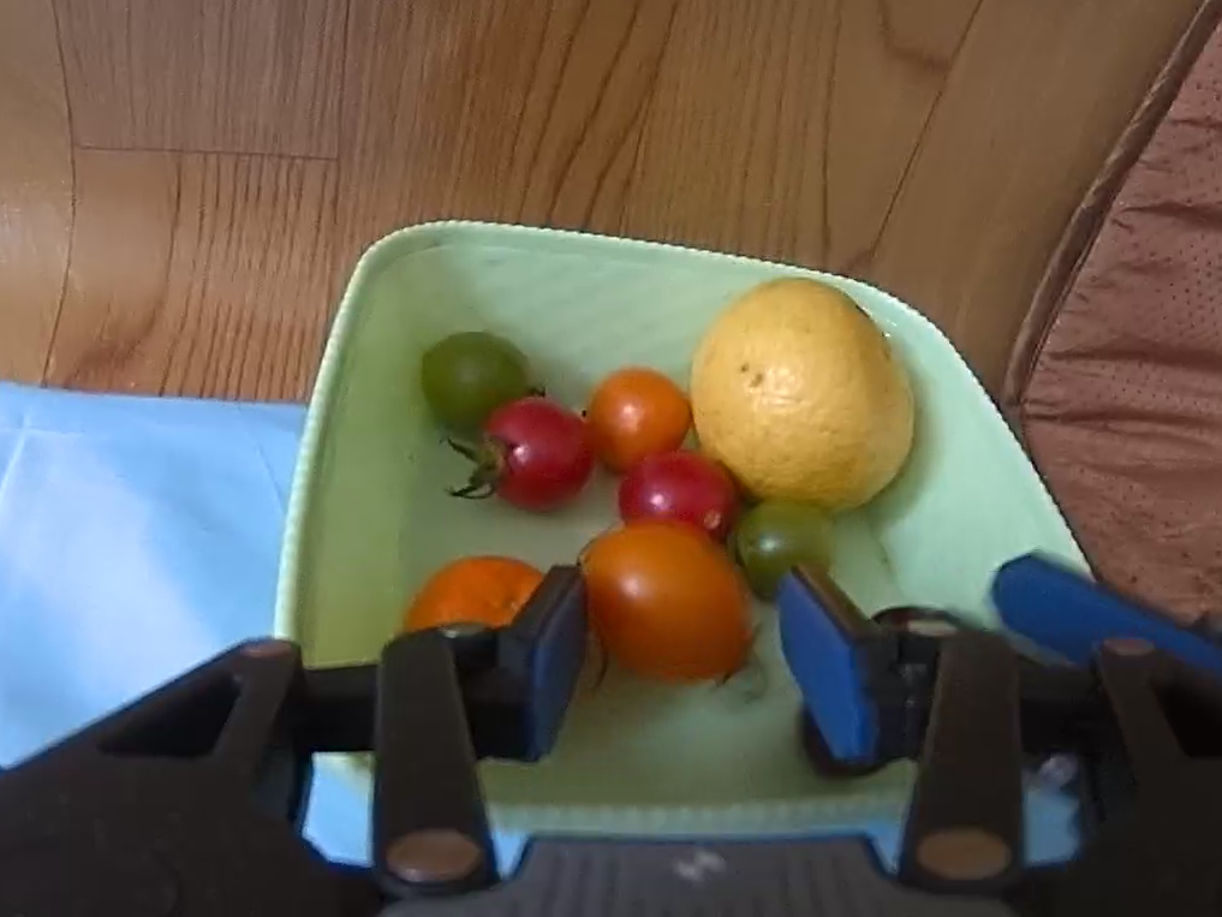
Operator: To bring the pale green bowl at (340,420) to the yellow citrus fruit at (802,391), should the robot move it toward the left or the right side of the image?
Robot: right
Operator: Is the yellow citrus fruit at (802,391) narrow enough for a 100 mm grip? Return a boolean.
Robot: True
